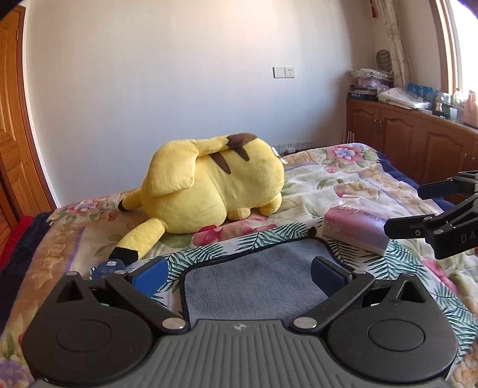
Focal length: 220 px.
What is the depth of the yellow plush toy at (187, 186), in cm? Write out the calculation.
Real size: about 23.0 cm
Endpoints: (171, 141), (202, 228)
Size in pixels = sqrt((202 - 171)^2 + (228 - 141)^2) = 92 px
Distance from the camera = focal length * real size / size in pixels = 220 * 23.0 / 92 = 55.0 cm
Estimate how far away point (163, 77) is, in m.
1.22
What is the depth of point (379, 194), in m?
0.64
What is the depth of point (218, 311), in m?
0.32
